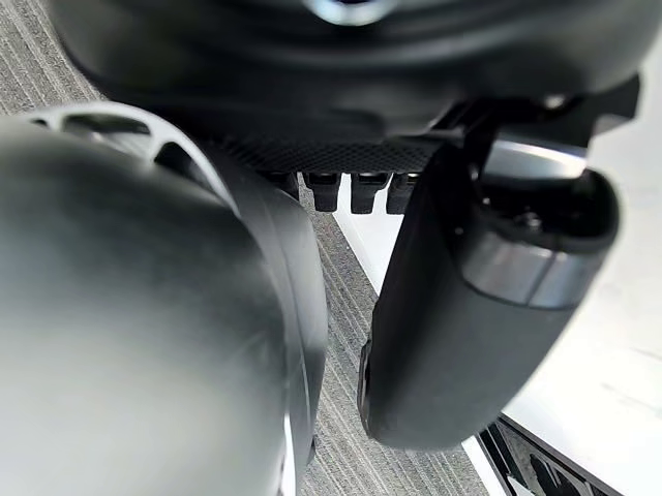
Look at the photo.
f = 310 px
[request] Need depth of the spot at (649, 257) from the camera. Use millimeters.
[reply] The range from the camera to the spot at (649, 257) is 130 mm.
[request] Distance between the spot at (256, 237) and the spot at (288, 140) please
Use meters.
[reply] Between the spot at (256, 237) and the spot at (288, 140), the distance is 0.022 m.
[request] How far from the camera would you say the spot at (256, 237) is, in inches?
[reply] The spot at (256, 237) appears at a camera distance of 2.7 in.
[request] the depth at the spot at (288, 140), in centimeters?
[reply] The spot at (288, 140) sits 6.4 cm from the camera.
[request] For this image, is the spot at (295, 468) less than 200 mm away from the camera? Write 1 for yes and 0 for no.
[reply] 1
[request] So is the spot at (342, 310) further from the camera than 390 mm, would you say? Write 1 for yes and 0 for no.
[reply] 1
